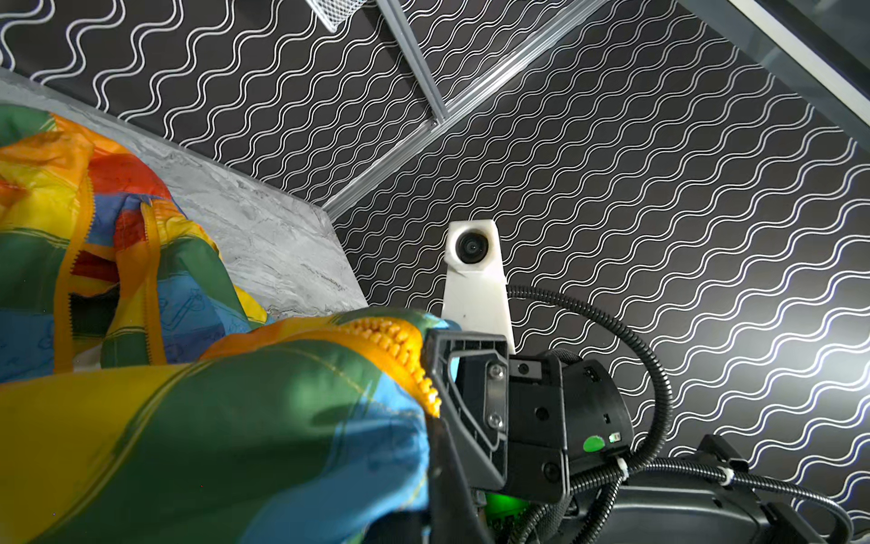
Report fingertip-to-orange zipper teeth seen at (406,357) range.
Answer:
0.9 inches
